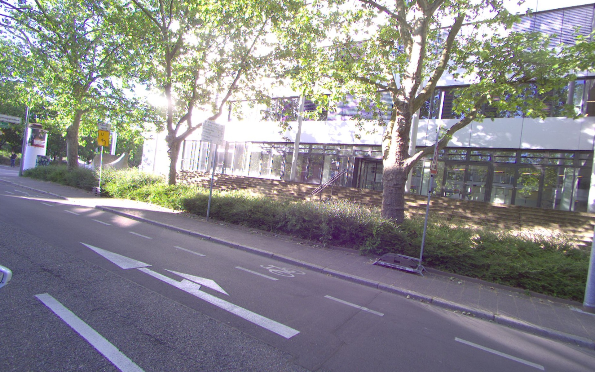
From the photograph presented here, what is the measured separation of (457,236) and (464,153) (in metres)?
17.6

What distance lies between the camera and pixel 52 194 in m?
14.2

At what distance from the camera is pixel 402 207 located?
862 centimetres

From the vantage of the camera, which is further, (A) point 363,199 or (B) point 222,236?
(A) point 363,199

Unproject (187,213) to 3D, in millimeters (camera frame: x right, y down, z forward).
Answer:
(-4523, 744, 12355)

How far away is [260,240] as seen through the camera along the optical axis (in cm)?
904

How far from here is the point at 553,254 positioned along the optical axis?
7.20 metres

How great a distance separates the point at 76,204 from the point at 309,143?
633 inches

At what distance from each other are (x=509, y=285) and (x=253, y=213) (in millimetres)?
7564

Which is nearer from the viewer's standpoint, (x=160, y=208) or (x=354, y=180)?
(x=160, y=208)

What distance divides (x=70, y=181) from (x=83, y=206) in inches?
296

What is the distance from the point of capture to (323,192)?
58.4 ft

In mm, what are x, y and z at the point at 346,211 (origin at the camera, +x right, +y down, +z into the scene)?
(1408, 486, 9011)

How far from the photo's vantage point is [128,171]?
54.2 ft

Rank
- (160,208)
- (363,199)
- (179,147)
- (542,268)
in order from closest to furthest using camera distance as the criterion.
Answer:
1. (542,268)
2. (160,208)
3. (179,147)
4. (363,199)

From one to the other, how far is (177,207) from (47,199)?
537 centimetres

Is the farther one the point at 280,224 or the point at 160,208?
the point at 160,208

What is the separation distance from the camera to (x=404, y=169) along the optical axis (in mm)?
8576

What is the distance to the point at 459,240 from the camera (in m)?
8.10

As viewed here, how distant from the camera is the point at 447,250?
749 centimetres

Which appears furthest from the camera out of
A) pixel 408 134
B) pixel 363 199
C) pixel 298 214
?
pixel 363 199

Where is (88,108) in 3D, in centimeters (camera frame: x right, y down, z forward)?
(-1600, -628, 2329)

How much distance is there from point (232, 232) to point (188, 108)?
343 inches
